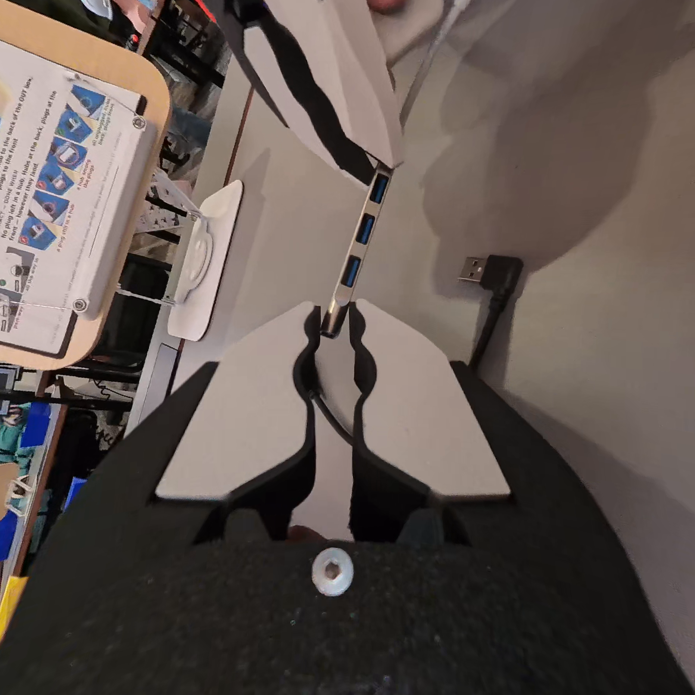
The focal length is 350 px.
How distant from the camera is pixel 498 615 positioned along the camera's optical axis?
1.86 inches

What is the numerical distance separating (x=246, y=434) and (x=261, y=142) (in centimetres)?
47.2

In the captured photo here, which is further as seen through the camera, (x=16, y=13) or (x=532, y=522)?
(x=16, y=13)

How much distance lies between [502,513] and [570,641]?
0.061ft

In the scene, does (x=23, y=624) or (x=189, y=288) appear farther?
(x=189, y=288)

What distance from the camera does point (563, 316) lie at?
151mm

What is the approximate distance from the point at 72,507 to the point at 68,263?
38.1cm

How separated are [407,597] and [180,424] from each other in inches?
2.17

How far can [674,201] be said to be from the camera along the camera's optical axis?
5.16 inches

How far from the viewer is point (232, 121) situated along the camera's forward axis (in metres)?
0.542

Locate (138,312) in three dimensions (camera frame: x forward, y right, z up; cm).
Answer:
(161.5, -99.6, 17.2)

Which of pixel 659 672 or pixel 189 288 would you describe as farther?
pixel 189 288

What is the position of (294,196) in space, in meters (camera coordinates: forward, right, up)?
(0.345, -0.055, 0.155)

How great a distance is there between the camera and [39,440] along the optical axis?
2073mm

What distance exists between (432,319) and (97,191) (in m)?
0.365

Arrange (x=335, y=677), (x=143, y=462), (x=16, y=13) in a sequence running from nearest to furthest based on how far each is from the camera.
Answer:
1. (x=335, y=677)
2. (x=143, y=462)
3. (x=16, y=13)

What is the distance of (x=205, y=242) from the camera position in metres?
0.479

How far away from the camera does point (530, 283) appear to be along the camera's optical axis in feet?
0.536

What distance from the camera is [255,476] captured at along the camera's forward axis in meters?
0.067

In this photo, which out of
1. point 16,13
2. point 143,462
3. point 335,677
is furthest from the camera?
point 16,13

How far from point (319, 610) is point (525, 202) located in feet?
0.618

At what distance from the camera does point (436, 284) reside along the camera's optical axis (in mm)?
201

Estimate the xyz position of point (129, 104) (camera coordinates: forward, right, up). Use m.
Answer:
(0.341, -0.226, 0.254)
